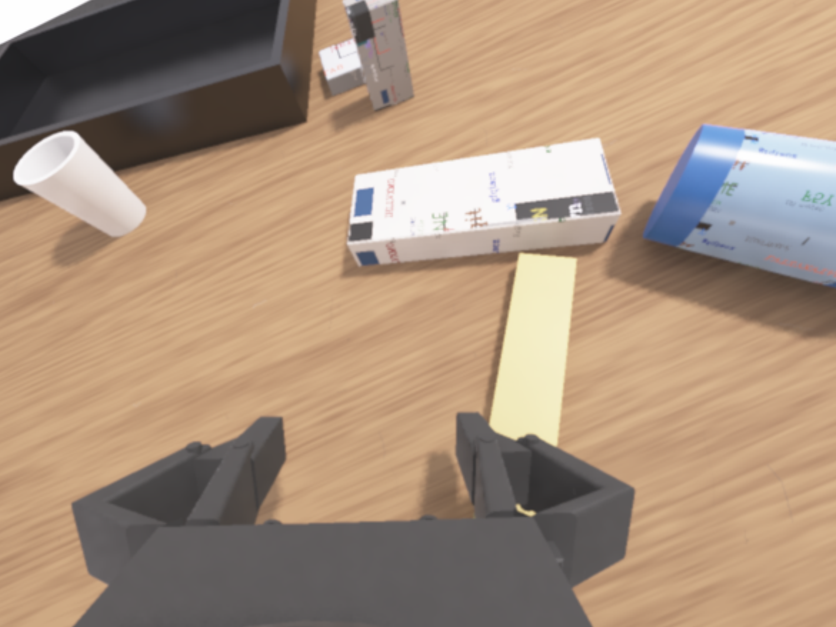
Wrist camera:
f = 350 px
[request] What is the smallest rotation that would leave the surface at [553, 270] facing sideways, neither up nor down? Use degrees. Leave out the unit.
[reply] 90
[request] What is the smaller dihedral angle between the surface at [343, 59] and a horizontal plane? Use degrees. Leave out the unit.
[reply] 0
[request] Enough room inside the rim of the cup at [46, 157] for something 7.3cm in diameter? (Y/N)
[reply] N
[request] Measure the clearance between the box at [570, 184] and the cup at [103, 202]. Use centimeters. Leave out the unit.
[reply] 19.3
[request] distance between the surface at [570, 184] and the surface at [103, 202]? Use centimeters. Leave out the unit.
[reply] 32.4
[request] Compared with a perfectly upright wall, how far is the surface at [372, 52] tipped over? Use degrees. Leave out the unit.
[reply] 0
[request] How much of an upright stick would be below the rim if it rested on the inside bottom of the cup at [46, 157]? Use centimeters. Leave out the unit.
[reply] 5.8
